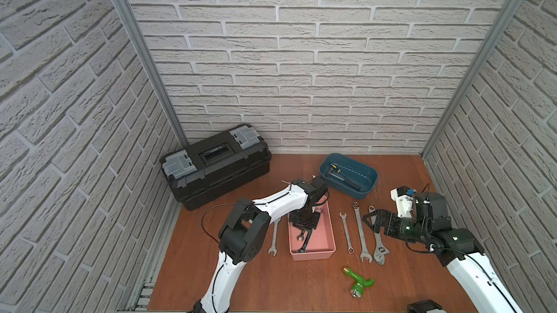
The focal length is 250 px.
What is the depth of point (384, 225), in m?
0.673
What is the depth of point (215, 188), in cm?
96.9
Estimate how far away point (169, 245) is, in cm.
92.9
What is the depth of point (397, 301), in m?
0.811
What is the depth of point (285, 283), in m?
0.843
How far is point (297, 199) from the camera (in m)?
0.672
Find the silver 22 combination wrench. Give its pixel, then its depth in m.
(365, 255), 0.904 m
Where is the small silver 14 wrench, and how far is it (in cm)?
(350, 249), 91.3 cm
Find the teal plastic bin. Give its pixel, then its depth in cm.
(345, 175), 113.7 cm
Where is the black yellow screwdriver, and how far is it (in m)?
(333, 164), 1.161 m
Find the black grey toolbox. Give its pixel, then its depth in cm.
(198, 173), 92.1 cm
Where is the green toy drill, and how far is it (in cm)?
(357, 289), 79.9 cm
